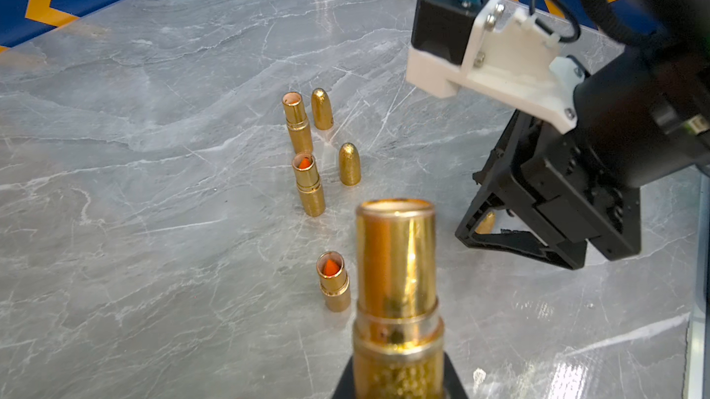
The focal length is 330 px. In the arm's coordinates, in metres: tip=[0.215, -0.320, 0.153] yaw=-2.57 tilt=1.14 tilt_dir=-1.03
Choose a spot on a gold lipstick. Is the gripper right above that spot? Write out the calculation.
Gold lipstick: pixel (395, 259)
Going straight down, the gripper lands at: (400, 368)
Error right in the picture ~ -0.004 m
Error up in the picture ~ 0.009 m
Picture right, in the arm's axes = (cos(yaw), sin(yaw)) = (cos(-2.57), sin(-2.57)) = (-0.841, -0.541)
Picture up, in the arm's axes = (-sin(yaw), cos(yaw)) = (0.541, -0.841)
Move = error right * picture right + error up * picture up = -0.004 * (-0.841, -0.541) + 0.009 * (0.541, -0.841) = (0.008, -0.005) m
New position = tip + move = (0.215, -0.320) + (0.008, -0.005) = (0.223, -0.325) m
Distance to move = sqrt(0.008**2 + (-0.005)**2) = 0.009 m
Lined up (within 0.02 m)? 0.009 < 0.02, so yes
